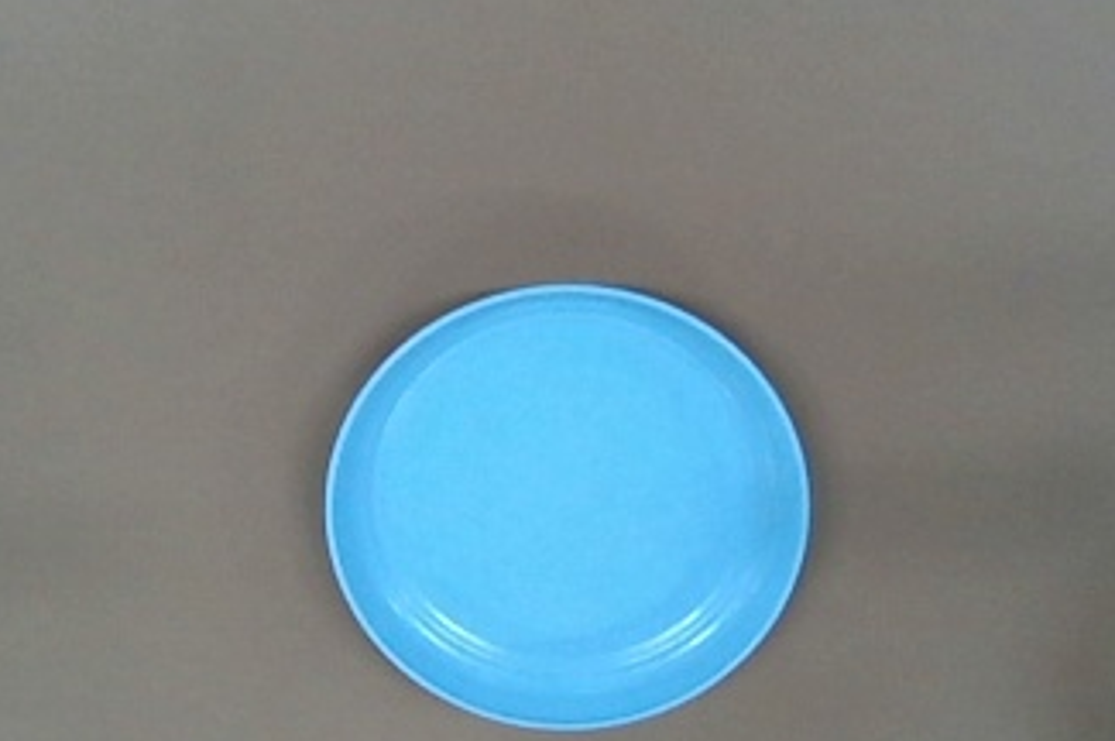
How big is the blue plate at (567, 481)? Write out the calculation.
True size ~ 19.9 cm
Edge pixels: (327, 507), (807, 507)
Size in the image = 807 - 327 = 480 px
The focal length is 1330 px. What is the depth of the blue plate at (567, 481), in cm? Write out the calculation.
Depth = focal length * true size / size in the image = 1330 * 19.9 / 480 = 55.1 cm
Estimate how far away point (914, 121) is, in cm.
51.5
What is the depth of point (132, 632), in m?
0.590
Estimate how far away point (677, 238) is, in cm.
53.1
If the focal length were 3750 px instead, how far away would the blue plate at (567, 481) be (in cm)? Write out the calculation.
Depth = focal length * true size / size in the image = 3750 * 19.9 / 480 = 155.5 cm
